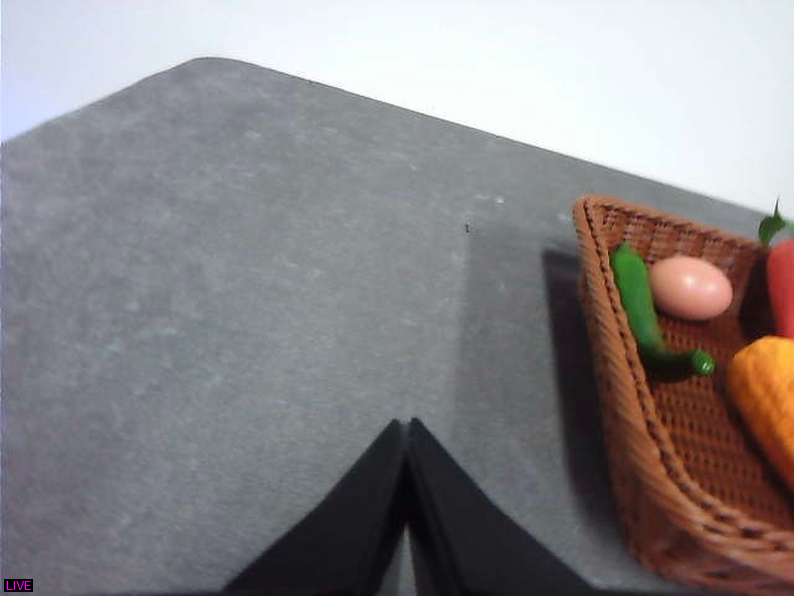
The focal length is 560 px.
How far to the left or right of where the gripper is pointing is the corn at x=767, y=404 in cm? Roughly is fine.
right: 19 centimeters
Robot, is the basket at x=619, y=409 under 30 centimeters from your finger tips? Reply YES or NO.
YES
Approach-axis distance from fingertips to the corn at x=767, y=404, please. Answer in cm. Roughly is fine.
16 centimeters
